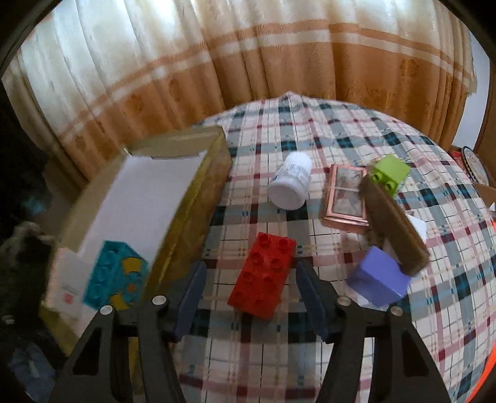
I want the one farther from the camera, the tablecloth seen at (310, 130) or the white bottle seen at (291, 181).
The tablecloth.
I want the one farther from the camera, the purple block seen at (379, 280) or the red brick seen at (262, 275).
The red brick.
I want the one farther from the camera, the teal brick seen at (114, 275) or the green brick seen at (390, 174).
The green brick.
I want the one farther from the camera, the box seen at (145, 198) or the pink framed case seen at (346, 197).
The box.
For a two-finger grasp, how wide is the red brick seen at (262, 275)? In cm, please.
3.3 centimeters.
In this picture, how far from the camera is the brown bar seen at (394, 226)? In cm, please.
10.3 centimeters.
